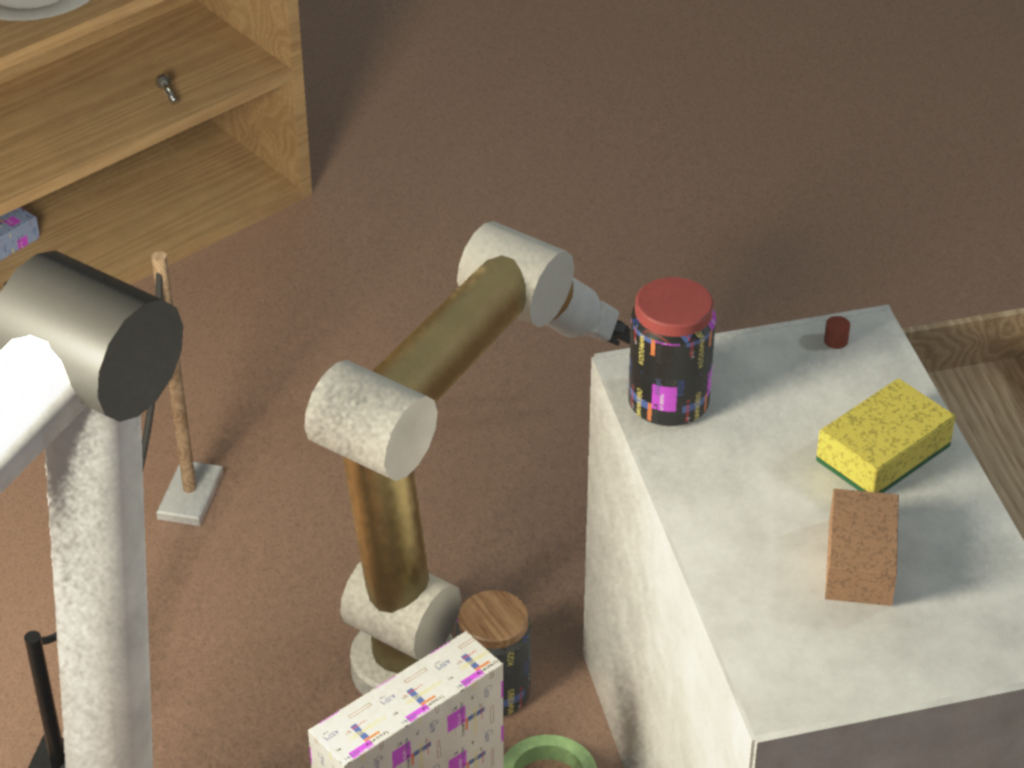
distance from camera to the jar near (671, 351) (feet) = 7.1
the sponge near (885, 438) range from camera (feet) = 7.1
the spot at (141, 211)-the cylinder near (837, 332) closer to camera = cylinder near (837, 332)
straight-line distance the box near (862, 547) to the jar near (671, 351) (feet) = 0.9
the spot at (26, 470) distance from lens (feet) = 9.3
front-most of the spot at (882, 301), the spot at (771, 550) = spot at (771, 550)
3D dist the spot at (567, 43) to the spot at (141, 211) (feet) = 2.4
